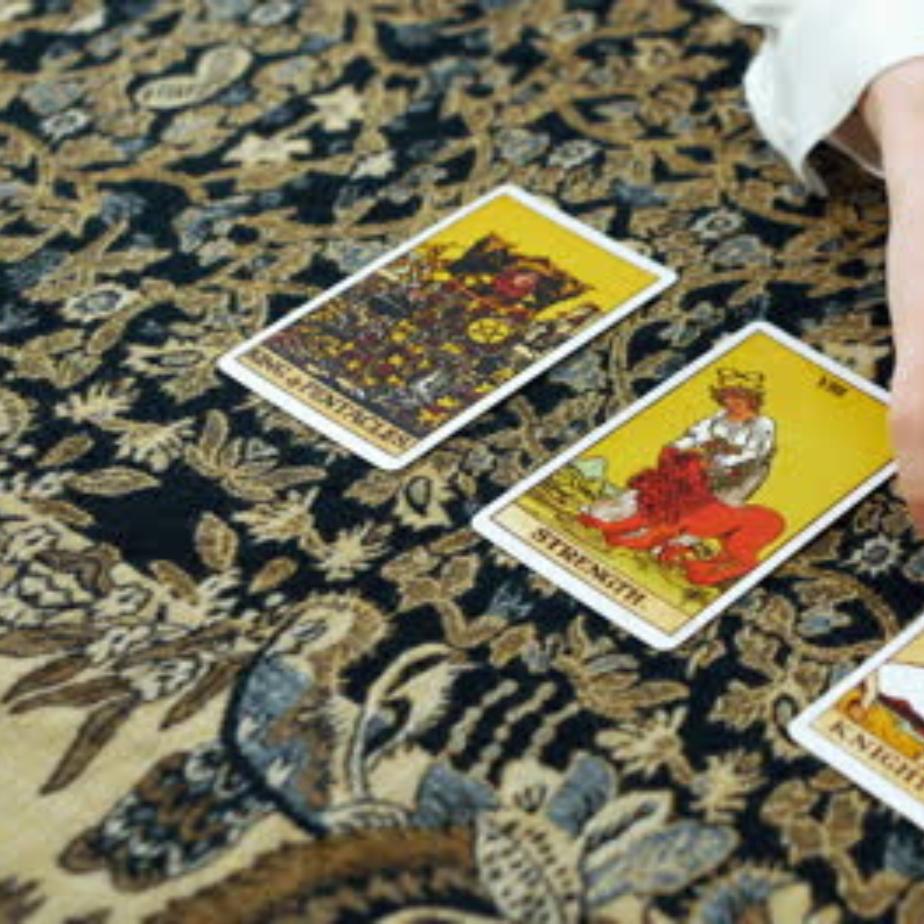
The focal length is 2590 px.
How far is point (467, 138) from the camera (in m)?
0.857
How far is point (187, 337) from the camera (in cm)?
78.0
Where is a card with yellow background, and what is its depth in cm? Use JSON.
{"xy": [446, 327], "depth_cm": 77.9}
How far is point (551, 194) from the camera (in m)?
0.835
